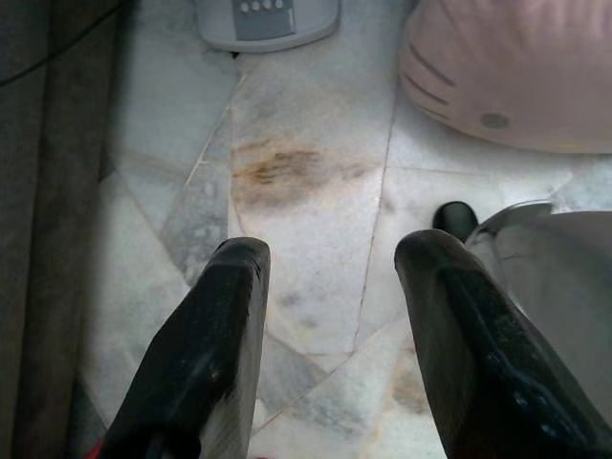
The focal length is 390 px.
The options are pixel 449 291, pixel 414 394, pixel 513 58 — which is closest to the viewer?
pixel 449 291

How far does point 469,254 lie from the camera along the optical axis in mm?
83

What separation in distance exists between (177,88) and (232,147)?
5.78 inches

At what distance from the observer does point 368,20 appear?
0.62 meters

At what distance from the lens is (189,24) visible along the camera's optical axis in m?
0.66

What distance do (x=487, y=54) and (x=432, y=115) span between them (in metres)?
0.18

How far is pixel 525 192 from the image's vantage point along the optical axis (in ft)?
1.93

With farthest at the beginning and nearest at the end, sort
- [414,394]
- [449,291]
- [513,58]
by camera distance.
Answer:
[414,394] → [513,58] → [449,291]

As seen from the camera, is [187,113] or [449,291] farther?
[187,113]

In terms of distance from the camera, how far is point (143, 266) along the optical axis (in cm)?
69.2

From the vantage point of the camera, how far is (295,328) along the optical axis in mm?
647

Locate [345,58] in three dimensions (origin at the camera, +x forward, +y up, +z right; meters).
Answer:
(0.626, 0.278, 0.062)

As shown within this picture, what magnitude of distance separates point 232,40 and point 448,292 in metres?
0.65

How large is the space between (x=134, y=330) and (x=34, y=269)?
24.1 centimetres

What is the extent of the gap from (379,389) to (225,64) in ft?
1.98

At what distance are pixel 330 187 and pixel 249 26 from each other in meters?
0.28

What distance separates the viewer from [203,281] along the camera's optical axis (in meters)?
0.07

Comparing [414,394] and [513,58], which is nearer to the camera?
[513,58]

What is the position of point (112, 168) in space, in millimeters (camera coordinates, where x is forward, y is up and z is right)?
(694, 110, -353)

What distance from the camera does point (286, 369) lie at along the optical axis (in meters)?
0.65

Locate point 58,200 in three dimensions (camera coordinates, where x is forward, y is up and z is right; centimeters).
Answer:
(52.7, 4.0, -34.2)

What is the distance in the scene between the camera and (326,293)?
638mm

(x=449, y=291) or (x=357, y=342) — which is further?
(x=357, y=342)
